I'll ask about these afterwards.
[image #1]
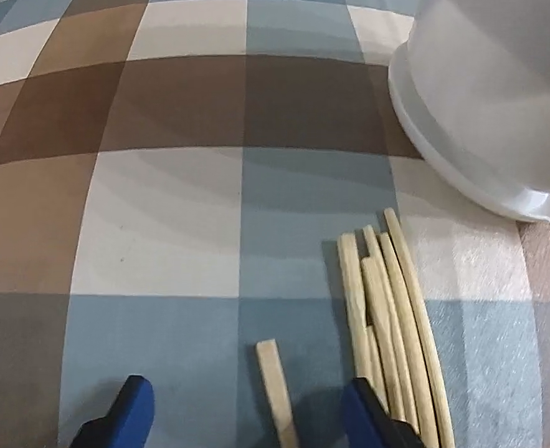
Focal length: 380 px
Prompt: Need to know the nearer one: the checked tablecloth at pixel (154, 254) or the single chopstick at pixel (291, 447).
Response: the single chopstick

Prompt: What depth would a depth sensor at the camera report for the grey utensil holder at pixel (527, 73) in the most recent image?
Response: about 9.2 cm

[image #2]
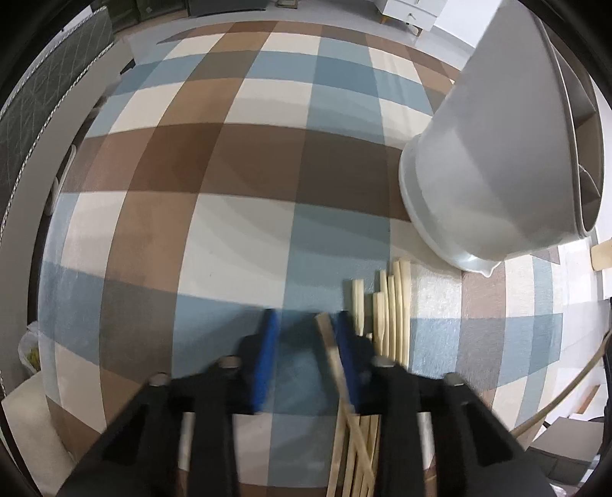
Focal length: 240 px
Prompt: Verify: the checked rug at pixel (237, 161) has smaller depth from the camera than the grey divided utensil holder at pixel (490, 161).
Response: no

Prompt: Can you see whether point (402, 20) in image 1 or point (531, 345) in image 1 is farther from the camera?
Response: point (402, 20) in image 1

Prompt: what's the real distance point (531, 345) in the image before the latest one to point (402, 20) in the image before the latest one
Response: about 20.3 cm

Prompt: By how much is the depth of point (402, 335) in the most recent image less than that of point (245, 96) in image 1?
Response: 4.2 cm

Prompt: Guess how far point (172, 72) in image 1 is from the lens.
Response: about 17.7 cm

